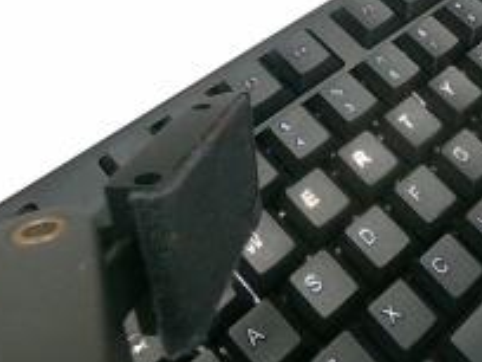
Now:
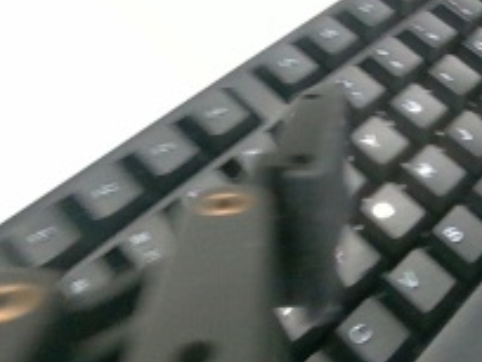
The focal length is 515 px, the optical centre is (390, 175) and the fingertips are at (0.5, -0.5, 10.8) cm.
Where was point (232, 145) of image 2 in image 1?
[318, 83]
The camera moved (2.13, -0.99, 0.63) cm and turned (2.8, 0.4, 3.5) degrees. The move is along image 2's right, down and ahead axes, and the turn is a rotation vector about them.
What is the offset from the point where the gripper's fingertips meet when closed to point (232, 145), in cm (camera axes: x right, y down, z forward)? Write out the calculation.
In image 1: (318, 83)
Lens distortion: small
Corrected for the turn = (318, 83) rotated by (-2.8, -0.4, -3.5) degrees = (310, 113)
Disparity in x = 310 − 232 = 78 px
Pixels from centre = 310 − 390 = -80 px
Depth = (focal length × move right − pixels from centre × move ahead) / disparity = (515 × 2.13 − (-80) × 0.63) / 78 = (1096.95 − (-50.4)) / 78 = 1147.35 / 78 = 14.7 cm
Right of the camera = (x − centre x) × depth / focal length = (232 − 390) × 14.7 / 515 = -4.5 cm
Down from the camera = (y − centre y) × depth / focal length = (145 − 175) × 14.7 / 515 = -0.9 cm
Offset = (right, down, depth) − fingertips = (-4.5, -0.9, 14.7) − (0.5, -0.5, 10.8) = (-5.0, -0.4, 3.9) cm
Would the fingertips close on that exact spot? no
